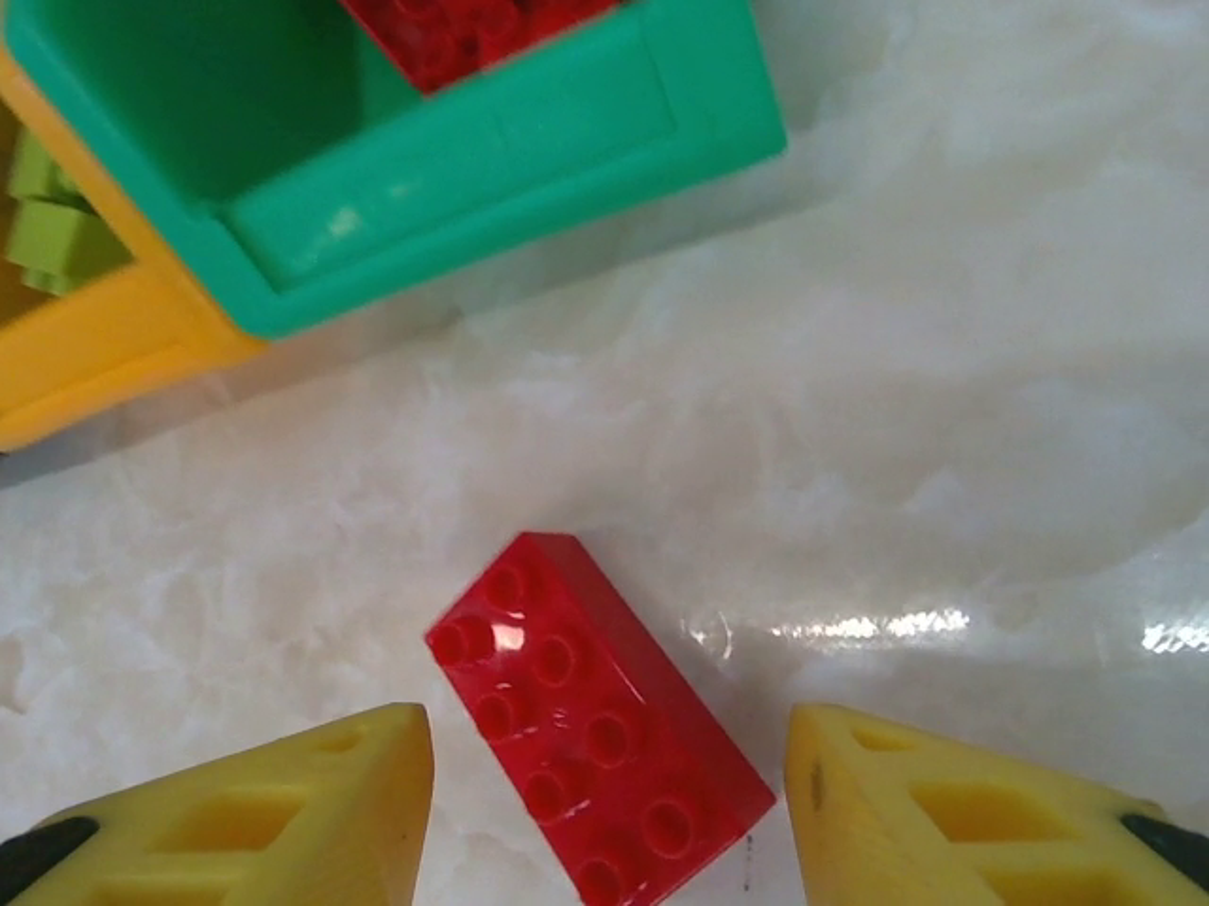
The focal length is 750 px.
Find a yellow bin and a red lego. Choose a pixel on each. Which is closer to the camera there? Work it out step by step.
Yellow bin: pixel (140, 329), depth ≈ 17.4 cm
Red lego: pixel (624, 765), depth ≈ 12.4 cm
Depths: 12.4 < 17.4
Answer: red lego
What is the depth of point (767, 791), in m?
0.129
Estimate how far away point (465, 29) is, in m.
0.158
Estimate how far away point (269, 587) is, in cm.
19.7
